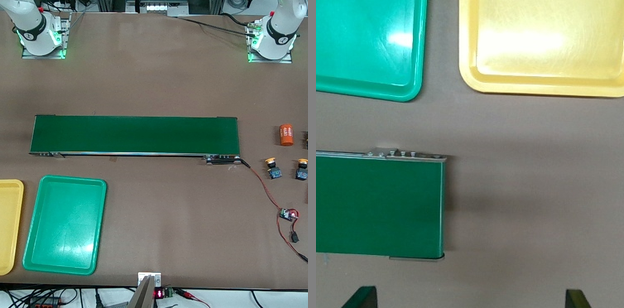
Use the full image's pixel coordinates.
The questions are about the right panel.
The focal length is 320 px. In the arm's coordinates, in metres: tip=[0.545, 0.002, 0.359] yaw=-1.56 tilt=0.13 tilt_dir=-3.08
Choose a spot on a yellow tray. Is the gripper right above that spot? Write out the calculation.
Yellow tray: at (559, 35)
Spot straight below the gripper: (484, 161)
Gap right in the picture ≈ 0.112 m
Gap up in the picture ≈ 0.187 m
Picture right, in the arm's axes = (cos(yaw), sin(yaw)) = (cos(-1.56), sin(-1.56)) = (0.011, -1.000)
Picture up, in the arm's axes = (-sin(yaw), cos(yaw)) = (1.000, 0.011)
Move = gap right × picture right + gap up × picture up = 0.112 × (0.011, -1.000) + 0.187 × (1.000, 0.011) = (0.188, -0.110) m
Target = tip + move = (0.545, 0.002) + (0.188, -0.110) = (0.733, -0.108) m
Distance to move = √(0.188² + (-0.110)²) = 0.218 m
Lined up (within 0.02 m)? 0.218 ≥ 0.02, so no
